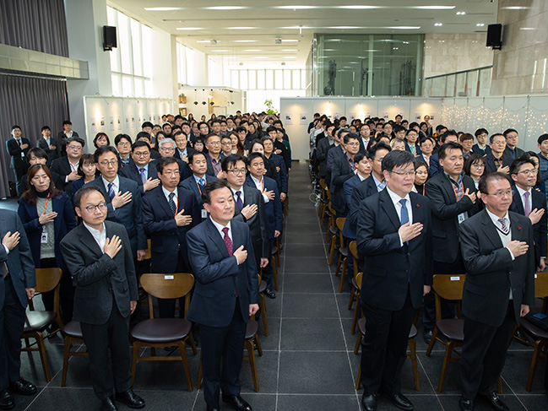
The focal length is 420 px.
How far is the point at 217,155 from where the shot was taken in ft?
18.8

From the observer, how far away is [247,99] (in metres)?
36.2

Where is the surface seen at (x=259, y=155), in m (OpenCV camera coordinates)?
(-0.16, -0.56, 4.74)

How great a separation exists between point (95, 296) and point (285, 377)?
1.68 meters

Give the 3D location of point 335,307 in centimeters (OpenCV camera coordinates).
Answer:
(70, 117, 484)

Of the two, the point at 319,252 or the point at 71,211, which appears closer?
the point at 71,211

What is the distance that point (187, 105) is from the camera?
22.1 meters

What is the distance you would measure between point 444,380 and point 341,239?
2.29 meters

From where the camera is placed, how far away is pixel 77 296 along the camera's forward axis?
9.76 feet

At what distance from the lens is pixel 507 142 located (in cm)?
682

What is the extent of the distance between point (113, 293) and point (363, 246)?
5.83 ft

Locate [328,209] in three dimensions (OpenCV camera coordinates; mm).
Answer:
(946, 74, 7422)

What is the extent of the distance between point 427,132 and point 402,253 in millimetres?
9483

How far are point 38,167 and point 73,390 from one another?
6.57 ft

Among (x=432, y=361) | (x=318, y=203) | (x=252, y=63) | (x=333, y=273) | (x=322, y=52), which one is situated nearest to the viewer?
(x=432, y=361)

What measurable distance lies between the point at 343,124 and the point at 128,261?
27.2ft

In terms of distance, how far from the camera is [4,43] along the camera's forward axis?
9941 millimetres

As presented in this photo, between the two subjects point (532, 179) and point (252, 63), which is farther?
point (252, 63)

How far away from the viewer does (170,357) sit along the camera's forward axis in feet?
11.2

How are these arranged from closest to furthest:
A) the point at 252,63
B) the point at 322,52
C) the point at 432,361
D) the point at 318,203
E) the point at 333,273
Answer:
the point at 432,361 → the point at 333,273 → the point at 318,203 → the point at 322,52 → the point at 252,63

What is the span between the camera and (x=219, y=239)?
2872mm

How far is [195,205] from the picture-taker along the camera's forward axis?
419cm

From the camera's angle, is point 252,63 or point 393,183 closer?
point 393,183
